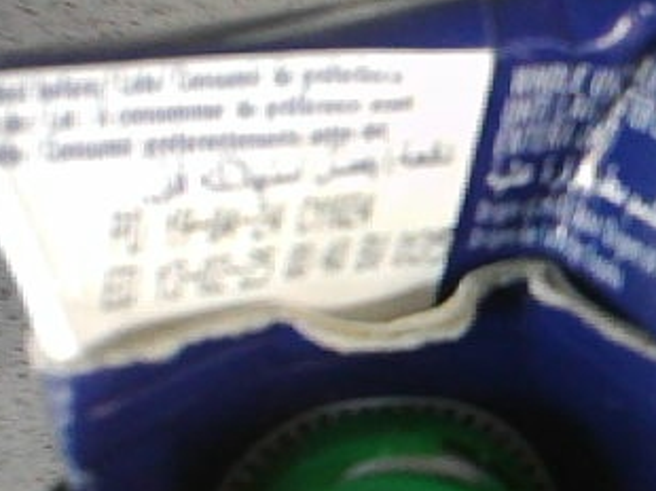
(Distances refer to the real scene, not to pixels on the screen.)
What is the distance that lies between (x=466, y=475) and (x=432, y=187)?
0.023 m

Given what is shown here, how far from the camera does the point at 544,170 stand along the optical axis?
0.078 metres

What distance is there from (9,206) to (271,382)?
2.5cm

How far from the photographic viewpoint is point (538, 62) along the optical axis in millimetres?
71

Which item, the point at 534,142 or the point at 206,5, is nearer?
the point at 534,142

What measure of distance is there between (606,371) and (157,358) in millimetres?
34

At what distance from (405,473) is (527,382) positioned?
1.4 centimetres

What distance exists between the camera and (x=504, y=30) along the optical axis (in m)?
0.070

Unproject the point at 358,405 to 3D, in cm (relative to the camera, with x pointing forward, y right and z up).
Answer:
(8.5, 0.3, -1.3)

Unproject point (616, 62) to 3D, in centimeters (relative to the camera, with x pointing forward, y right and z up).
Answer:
(7.3, 2.1, 1.3)

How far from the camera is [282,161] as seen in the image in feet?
0.231

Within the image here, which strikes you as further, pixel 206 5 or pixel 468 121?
pixel 206 5

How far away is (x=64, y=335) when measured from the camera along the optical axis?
0.073 meters

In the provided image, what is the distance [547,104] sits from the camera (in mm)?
74

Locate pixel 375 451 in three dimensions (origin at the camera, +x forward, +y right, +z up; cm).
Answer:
(8.3, 0.4, -1.6)

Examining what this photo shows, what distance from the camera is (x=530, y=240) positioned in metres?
0.083

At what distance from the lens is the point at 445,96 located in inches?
2.80

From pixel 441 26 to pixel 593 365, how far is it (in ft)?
0.100

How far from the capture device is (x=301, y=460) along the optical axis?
0.083 meters
